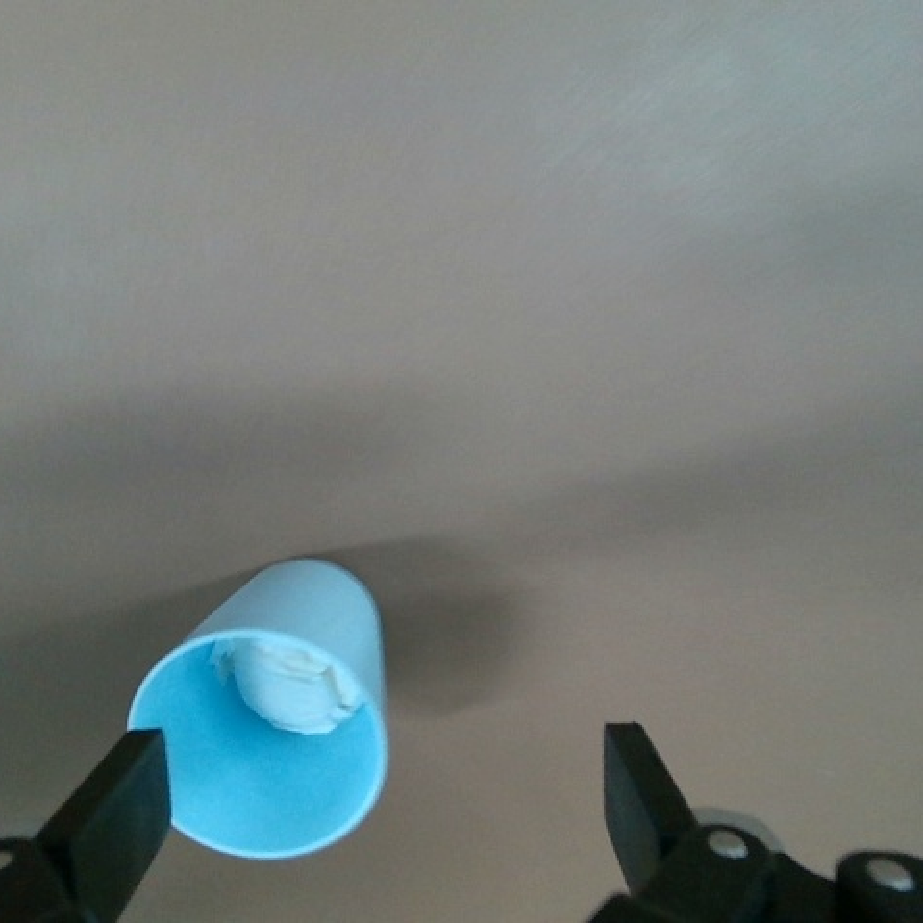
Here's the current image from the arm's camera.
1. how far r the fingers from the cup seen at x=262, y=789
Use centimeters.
10.4 cm
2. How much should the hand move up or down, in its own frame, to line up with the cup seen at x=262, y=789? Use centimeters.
down: 5.6 cm
